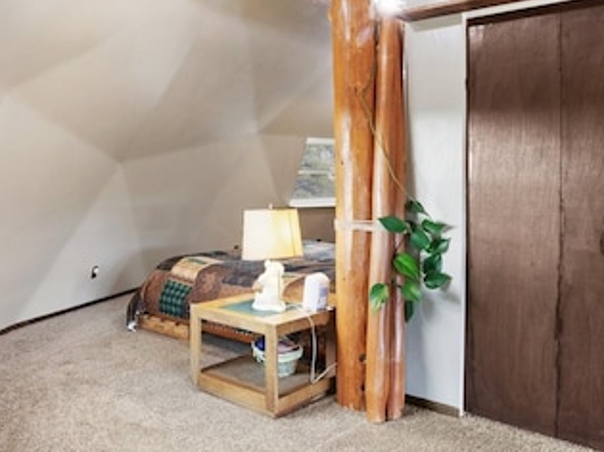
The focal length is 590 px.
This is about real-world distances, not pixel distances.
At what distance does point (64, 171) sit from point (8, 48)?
147cm

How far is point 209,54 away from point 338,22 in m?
1.58

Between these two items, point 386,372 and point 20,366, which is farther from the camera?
point 20,366

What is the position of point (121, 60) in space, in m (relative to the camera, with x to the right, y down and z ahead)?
(-1.15, -1.05, 3.61)

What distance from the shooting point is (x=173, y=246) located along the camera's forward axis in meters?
6.11

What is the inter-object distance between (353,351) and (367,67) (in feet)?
4.81

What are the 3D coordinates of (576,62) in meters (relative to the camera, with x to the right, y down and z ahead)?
(1.19, -0.72, 2.63)

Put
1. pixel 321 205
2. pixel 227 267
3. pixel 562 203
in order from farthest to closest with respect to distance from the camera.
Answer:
1. pixel 321 205
2. pixel 227 267
3. pixel 562 203

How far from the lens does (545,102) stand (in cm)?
272

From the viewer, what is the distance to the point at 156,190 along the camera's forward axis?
5.46 m

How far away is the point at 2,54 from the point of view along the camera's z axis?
8.73ft

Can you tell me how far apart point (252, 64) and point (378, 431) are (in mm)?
3232

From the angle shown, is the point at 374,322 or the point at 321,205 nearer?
the point at 374,322

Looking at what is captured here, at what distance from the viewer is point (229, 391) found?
10.4 ft

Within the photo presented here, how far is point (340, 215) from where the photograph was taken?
3153mm

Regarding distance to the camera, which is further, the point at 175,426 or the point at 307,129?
the point at 307,129

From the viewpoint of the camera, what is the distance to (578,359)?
8.87 ft

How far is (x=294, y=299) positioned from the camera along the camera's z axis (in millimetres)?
3780

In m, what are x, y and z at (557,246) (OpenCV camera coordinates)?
(1.14, 0.09, 2.73)

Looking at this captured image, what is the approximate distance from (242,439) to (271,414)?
275 mm

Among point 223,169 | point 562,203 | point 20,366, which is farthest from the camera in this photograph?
point 223,169

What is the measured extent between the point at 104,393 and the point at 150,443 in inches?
28.4

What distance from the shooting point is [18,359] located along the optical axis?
378cm
